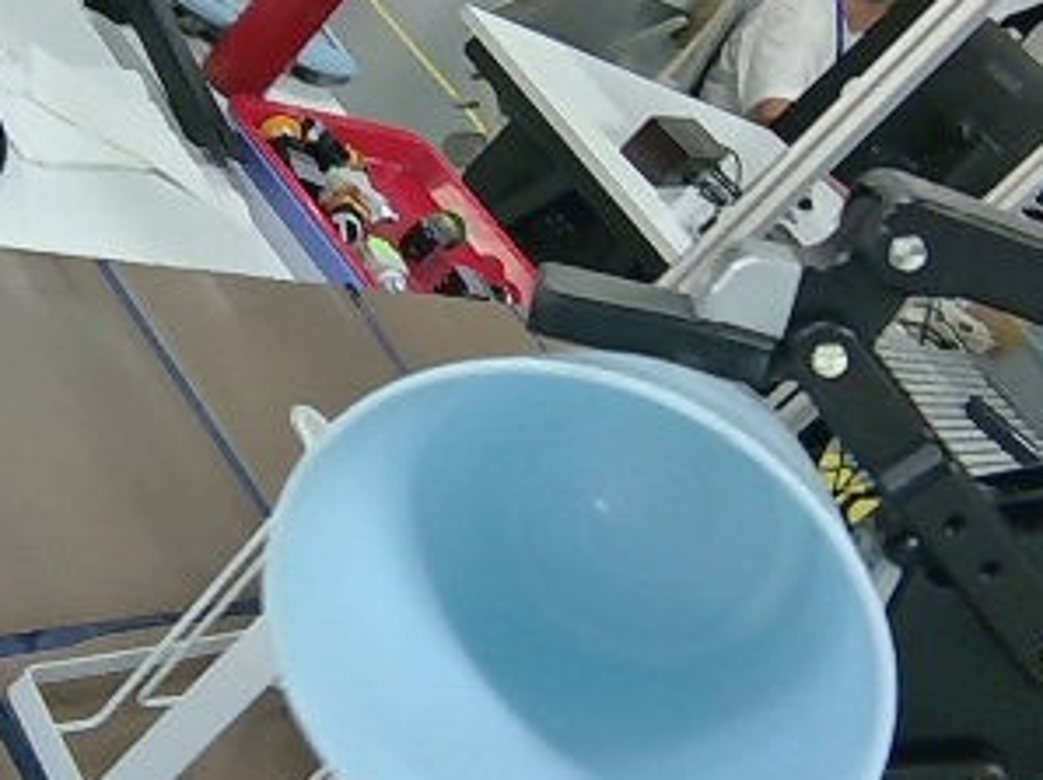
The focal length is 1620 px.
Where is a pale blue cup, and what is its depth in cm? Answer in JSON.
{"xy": [575, 617], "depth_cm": 26.6}
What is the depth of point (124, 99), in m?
1.28
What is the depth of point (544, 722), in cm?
26.1
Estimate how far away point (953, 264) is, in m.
0.27
